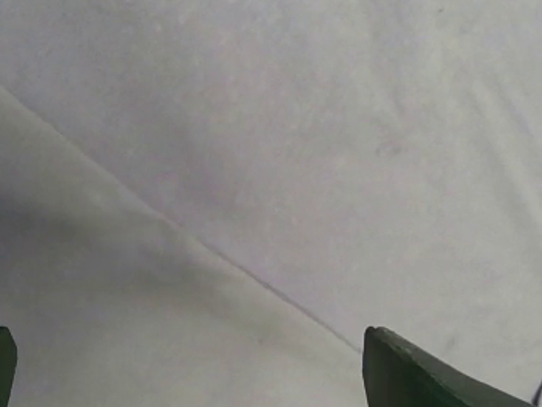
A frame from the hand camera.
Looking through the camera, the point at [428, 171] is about 23 cm away.
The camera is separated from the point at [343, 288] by 22 cm.
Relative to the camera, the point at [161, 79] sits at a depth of 16 cm.
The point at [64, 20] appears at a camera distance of 14 cm.
